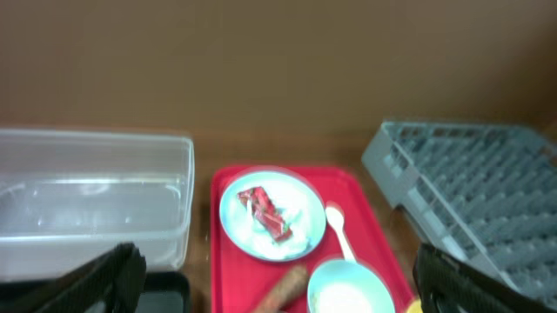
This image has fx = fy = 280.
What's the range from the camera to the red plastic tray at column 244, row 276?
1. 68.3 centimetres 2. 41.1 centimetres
2. 41.1 centimetres
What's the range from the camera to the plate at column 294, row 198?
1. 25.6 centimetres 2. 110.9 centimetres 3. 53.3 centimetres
3. 53.3 centimetres
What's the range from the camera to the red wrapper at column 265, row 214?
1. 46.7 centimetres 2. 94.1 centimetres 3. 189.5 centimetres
1. 46.7 centimetres
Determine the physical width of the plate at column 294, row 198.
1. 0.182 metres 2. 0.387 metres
1. 0.182 metres
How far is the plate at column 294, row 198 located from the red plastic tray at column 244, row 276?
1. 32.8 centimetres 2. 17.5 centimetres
2. 17.5 centimetres
